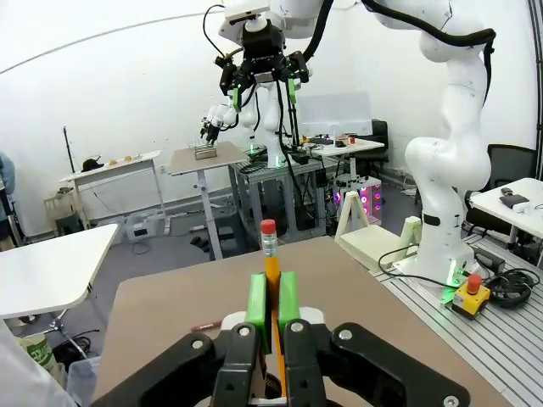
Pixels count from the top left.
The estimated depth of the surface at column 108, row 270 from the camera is 272 centimeters.
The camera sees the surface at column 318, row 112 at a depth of 250 centimeters.
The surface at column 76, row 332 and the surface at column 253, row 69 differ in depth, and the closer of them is the surface at column 253, row 69.
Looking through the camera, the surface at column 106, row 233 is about 110 centimeters away.
